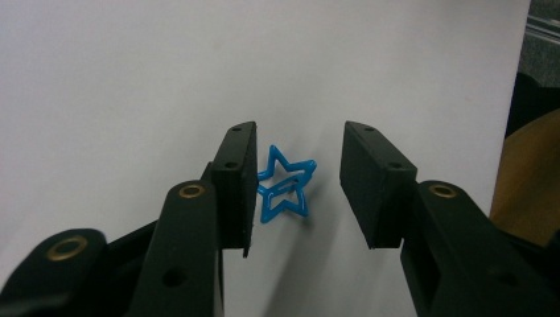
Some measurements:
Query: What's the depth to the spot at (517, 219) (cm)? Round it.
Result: Maybe 16 cm.
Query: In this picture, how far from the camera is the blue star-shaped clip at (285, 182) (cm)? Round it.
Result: 12 cm from the camera.
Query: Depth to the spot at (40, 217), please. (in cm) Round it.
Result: 12 cm.
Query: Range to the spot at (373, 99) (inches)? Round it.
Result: The depth is 5 in.
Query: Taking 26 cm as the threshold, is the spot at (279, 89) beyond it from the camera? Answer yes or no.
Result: no
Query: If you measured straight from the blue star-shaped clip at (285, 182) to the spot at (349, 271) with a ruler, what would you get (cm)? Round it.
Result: The distance is about 4 cm.
